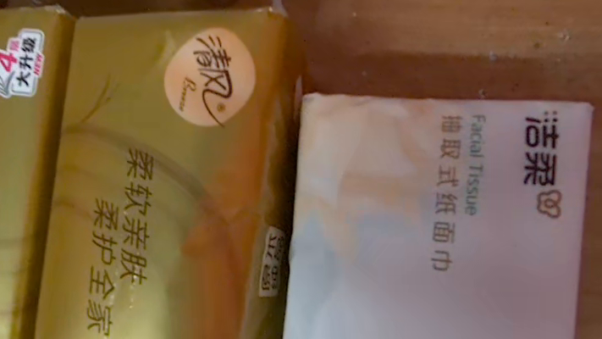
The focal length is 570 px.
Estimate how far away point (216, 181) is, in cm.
18.6
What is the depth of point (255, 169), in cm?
18.8
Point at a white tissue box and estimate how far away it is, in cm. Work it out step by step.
Location: (442, 190)
Endpoints: (287, 308), (573, 337)
Size in the image = √((573 − 287)² + (337 − 308)²) = 287 px
True size ≈ 8.5 cm
Depth = focal length × true size / size in the image = 570 × 8.5 / 287 = 16.9 cm
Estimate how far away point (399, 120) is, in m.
0.19
